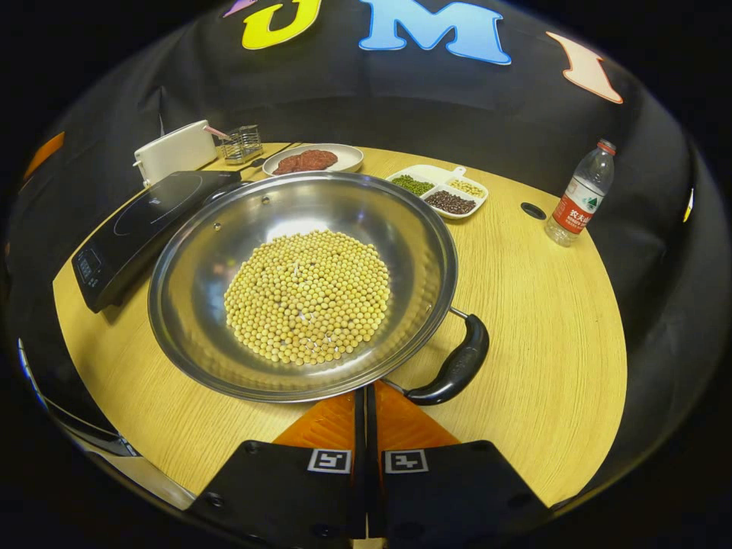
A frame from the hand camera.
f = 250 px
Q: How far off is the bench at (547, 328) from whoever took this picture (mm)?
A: 219 millimeters
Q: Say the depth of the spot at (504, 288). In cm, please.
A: 26 centimeters
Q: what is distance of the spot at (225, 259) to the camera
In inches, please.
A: 9 inches
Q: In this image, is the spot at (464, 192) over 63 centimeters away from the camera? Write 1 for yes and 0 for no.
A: 0
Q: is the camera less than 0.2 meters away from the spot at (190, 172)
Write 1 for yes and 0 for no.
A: 0
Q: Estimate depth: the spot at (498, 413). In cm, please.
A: 16 centimeters
